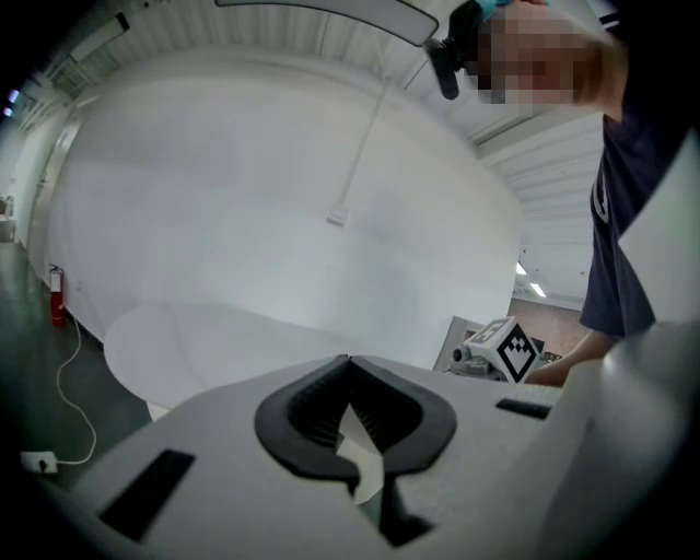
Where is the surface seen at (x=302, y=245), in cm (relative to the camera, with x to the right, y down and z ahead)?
(-22.1, -15.1, 74.3)

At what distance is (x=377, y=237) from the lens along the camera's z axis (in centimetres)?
84.3

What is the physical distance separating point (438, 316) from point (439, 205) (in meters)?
0.73

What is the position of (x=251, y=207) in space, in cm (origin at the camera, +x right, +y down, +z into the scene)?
(-45.2, -32.5, 65.7)

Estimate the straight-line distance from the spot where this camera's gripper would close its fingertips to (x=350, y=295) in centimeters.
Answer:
72.2

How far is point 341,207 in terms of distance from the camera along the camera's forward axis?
2.536 ft

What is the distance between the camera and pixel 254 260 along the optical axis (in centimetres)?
68.7

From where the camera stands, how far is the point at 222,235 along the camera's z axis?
633mm

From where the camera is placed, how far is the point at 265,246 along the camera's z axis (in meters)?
0.70

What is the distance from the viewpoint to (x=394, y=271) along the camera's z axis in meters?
0.89

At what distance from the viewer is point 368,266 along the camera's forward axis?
2.765 feet

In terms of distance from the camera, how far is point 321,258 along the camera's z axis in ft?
2.54

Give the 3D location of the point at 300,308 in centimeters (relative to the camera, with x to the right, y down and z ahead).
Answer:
(-23.8, 14.9, 76.7)

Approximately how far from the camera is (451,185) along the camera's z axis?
95.5 cm

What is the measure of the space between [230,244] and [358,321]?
0.73m

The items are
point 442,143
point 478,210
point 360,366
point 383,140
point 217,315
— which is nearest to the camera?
point 360,366

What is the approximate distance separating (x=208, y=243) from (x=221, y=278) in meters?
0.18

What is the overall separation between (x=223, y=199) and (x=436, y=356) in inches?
62.92

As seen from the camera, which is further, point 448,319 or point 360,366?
point 448,319

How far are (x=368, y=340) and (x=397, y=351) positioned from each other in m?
0.23

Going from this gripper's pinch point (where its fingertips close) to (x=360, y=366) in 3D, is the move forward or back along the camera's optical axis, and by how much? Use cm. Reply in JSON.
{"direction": "back", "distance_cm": 1.9}

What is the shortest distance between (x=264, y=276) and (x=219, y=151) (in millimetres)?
686

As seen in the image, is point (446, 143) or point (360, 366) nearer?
point (360, 366)

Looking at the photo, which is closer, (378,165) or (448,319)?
(378,165)

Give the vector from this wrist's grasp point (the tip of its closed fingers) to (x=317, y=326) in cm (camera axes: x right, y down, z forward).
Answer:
(-16.9, 19.0, 69.0)

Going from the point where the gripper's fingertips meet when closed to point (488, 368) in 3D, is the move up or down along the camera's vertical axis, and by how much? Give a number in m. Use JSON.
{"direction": "down", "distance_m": 0.050}

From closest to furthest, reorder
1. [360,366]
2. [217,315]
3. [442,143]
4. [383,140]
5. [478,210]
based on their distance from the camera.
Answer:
[360,366] < [217,315] < [383,140] < [442,143] < [478,210]
